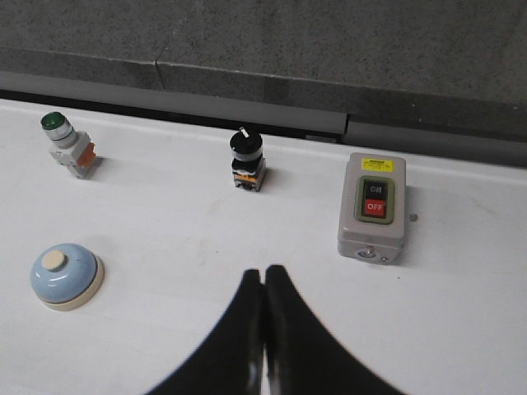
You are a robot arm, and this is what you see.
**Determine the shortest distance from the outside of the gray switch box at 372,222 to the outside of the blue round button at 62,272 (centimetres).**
23.3

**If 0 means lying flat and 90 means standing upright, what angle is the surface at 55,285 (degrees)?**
39

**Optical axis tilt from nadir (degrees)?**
36

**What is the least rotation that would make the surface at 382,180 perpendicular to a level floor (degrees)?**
85

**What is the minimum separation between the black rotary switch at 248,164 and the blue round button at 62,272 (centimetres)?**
16.0

